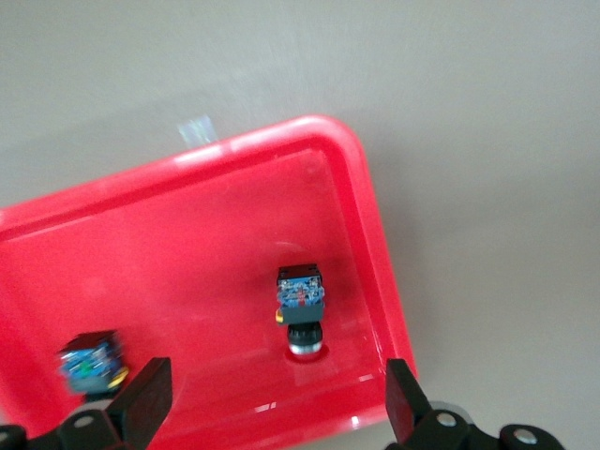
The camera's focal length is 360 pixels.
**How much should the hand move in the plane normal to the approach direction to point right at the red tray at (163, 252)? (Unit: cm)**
Shift 10.2 cm to the left and 3.2 cm up.

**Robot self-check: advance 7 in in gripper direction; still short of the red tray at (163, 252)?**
No

